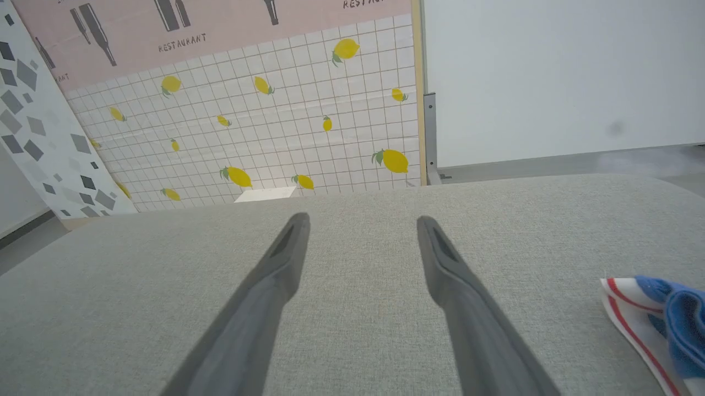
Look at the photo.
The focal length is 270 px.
i need the depth for the surface at (x=597, y=275)
Measure in millimetres.
228
What's the z-distance of the garment seen at (x=655, y=318) from the camera (millimetres)?
171
What depth would a depth sensor at the camera report for the surface at (x=332, y=114) (millimetres)?
869
Tell me if the surface at (x=107, y=303) is nearer to the camera than 100 millimeters. True or false?
false
Given the surface at (x=564, y=287) and the surface at (x=212, y=347), return the one farther from the camera.
surface at (x=564, y=287)
